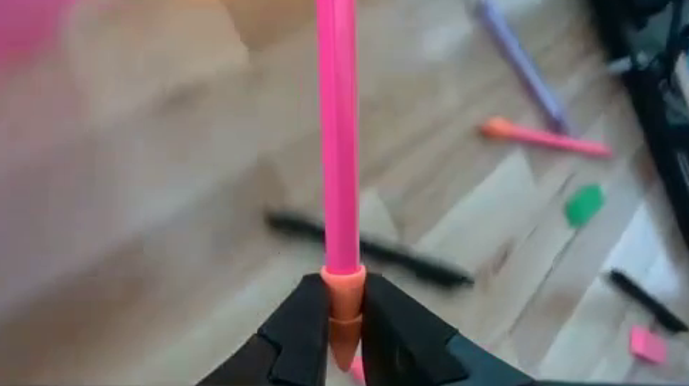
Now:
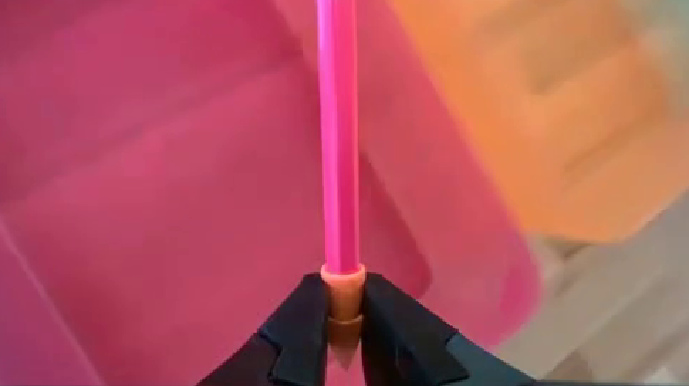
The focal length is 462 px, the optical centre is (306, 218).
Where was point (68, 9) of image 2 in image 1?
out of view
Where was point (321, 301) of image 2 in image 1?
on the gripper
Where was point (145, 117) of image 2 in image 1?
out of view
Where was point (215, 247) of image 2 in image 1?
out of view
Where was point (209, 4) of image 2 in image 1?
out of view
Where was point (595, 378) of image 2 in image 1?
[290, 192]
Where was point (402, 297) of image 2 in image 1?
on the gripper
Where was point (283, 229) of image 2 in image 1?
out of view
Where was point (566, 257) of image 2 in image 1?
[256, 49]
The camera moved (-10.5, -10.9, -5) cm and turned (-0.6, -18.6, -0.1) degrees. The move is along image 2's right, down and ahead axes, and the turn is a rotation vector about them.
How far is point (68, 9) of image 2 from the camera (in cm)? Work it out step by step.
Same point in image 1: out of view, so can't triangulate
Depth ≈ 21.7 cm
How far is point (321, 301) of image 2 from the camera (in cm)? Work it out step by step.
Same point in image 1: it moves with the camera, so can't triangulate
Depth ≈ 8.9 cm
